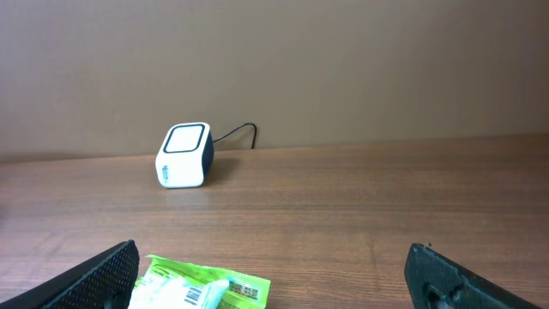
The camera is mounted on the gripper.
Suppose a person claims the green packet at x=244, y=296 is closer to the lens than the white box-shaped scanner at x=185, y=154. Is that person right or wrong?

right

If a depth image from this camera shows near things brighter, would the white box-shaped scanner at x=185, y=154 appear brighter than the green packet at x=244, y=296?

no

